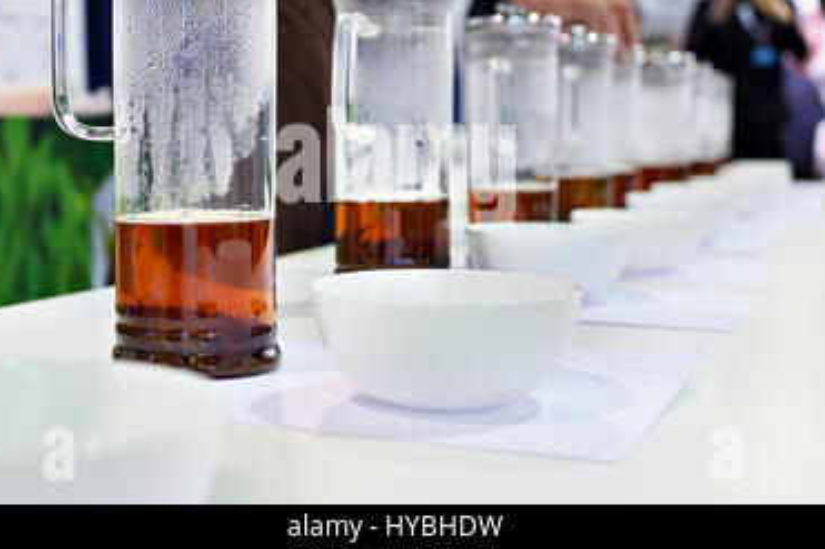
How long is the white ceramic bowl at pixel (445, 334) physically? 119 mm.
